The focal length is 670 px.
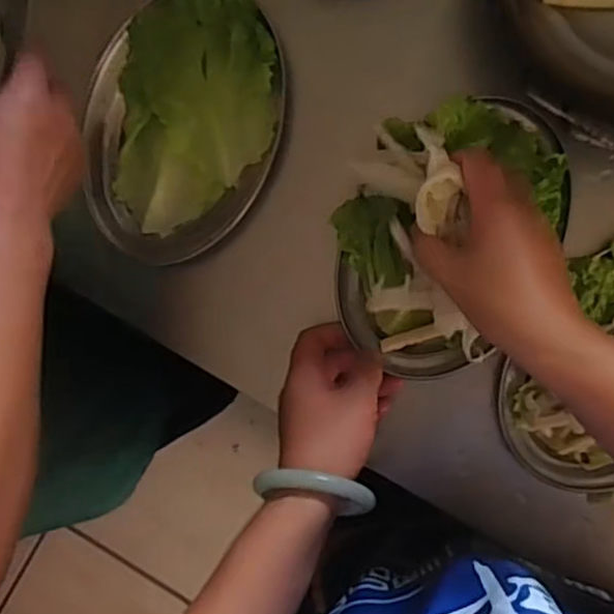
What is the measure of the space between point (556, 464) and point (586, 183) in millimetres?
208

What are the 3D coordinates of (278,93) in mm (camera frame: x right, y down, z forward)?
(-19, -161, 508)

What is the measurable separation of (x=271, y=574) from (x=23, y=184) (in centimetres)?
26.8

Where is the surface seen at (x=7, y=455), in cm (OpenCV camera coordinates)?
(-15.7, 7.8, 38.0)

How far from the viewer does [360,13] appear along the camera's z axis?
54.1 cm

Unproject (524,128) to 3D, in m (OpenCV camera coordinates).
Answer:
(0.157, -0.128, 0.465)

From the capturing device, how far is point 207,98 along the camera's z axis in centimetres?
51.7

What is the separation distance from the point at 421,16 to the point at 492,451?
0.351 metres

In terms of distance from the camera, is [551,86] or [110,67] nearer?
[551,86]

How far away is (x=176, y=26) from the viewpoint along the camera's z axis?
51.8cm

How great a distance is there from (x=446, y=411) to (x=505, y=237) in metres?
0.172

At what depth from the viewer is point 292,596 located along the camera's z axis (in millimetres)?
390

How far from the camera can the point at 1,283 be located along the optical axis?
39.8cm

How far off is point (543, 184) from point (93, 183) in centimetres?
33.7

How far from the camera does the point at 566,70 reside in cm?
44.0

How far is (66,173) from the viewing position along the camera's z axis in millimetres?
443

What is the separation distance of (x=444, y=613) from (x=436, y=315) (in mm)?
182

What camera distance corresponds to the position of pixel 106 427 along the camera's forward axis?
0.767 m

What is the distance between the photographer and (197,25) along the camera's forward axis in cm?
51.6
